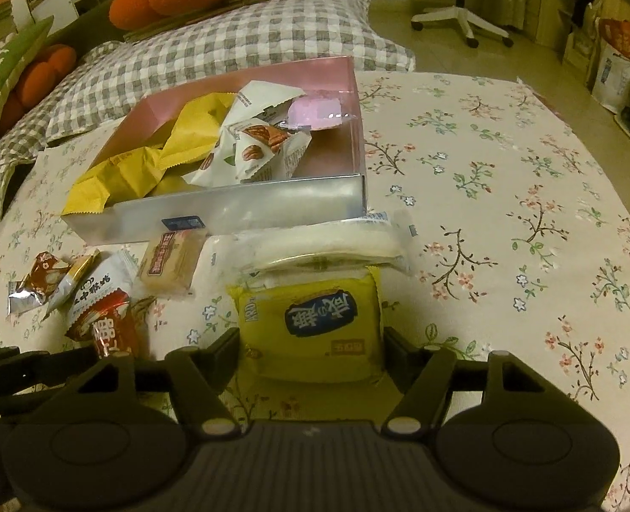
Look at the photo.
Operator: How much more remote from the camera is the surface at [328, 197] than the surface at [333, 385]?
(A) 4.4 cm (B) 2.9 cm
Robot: B
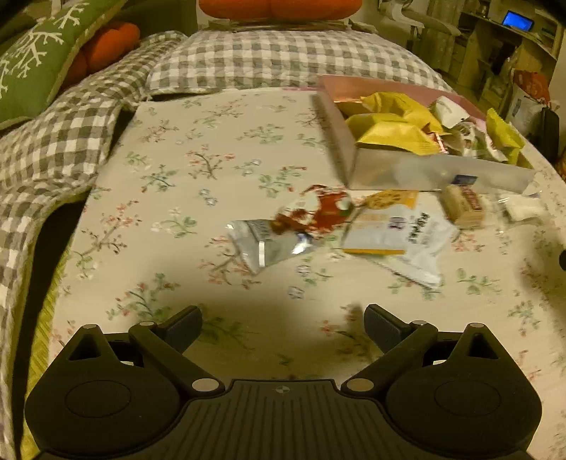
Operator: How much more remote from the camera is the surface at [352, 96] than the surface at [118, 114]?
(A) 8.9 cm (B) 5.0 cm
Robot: A
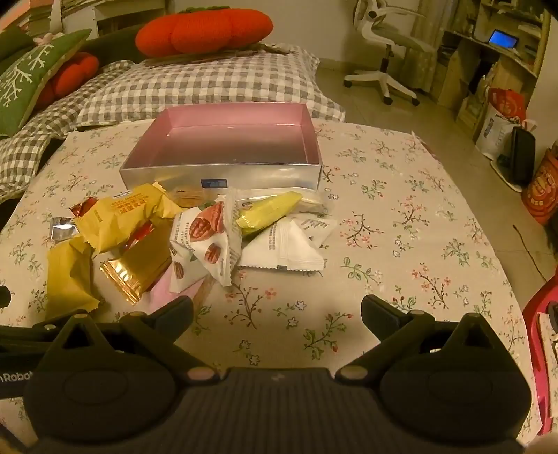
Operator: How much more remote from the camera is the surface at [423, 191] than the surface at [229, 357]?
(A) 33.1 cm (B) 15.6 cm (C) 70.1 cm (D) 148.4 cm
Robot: B
